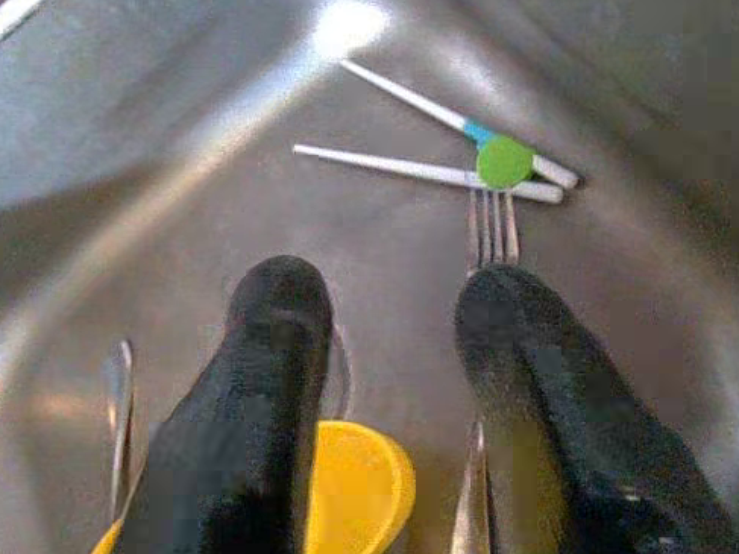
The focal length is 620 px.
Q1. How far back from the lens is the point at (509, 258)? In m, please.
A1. 0.284 m or so.

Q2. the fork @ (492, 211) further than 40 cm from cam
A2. No.

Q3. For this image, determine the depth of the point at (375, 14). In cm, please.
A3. The depth is 32.0 cm.

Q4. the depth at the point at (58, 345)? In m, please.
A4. Maybe 0.377 m.

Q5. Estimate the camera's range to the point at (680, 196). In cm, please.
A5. Close to 23.3 cm.

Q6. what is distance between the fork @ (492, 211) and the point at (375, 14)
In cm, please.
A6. It's about 12.5 cm.

